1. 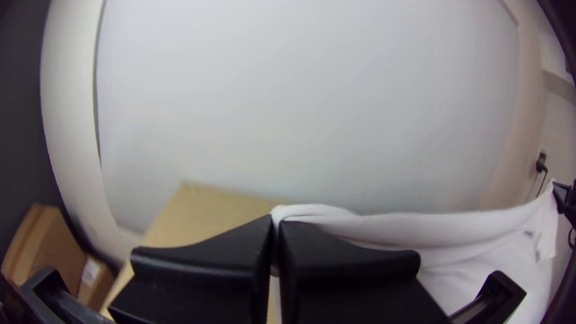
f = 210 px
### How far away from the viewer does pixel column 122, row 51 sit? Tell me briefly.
Estimated at 45.0 centimetres.

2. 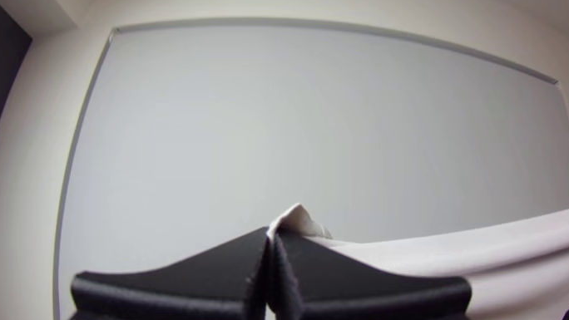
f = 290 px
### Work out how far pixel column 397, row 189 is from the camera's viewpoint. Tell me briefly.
Depth: 66.0 centimetres.

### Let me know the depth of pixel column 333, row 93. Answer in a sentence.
The camera is 74.2 centimetres from pixel column 333, row 93.

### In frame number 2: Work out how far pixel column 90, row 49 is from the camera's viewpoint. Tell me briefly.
About 88.1 centimetres from the camera.

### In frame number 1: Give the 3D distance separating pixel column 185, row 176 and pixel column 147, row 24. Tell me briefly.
About 51.4 centimetres apart.

